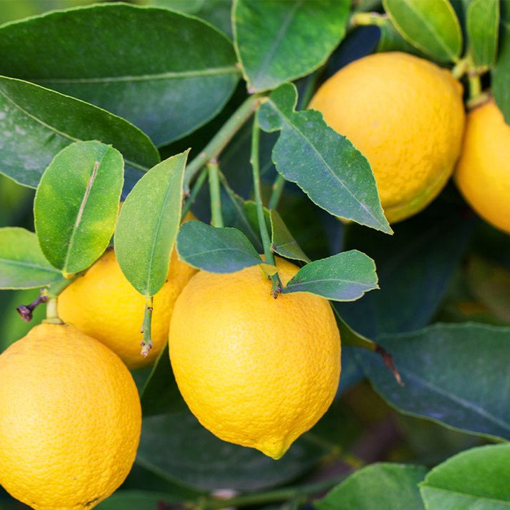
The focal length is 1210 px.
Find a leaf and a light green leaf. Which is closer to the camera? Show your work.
Leaf: at (122, 64), depth ≈ 52.4 cm
Light green leaf: at (321, 161), depth ≈ 46.3 cm
Compare the depths: 46.3 < 52.4
Closer to the camera: light green leaf
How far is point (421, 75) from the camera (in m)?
0.501
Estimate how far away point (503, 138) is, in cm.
50.9
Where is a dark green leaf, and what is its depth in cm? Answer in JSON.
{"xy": [217, 456], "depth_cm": 62.8}
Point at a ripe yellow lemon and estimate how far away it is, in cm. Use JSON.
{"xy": [59, 422], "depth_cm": 44.4}
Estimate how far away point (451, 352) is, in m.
0.555
